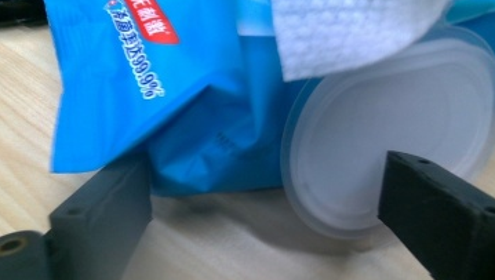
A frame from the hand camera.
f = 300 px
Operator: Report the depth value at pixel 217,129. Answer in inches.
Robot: 3.6
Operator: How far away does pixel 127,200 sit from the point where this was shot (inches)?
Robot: 2.9
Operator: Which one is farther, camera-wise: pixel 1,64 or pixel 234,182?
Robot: pixel 1,64
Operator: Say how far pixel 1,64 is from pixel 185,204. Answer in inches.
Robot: 4.3
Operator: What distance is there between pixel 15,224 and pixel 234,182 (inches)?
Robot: 3.1
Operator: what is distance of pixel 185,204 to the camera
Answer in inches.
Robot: 4.4
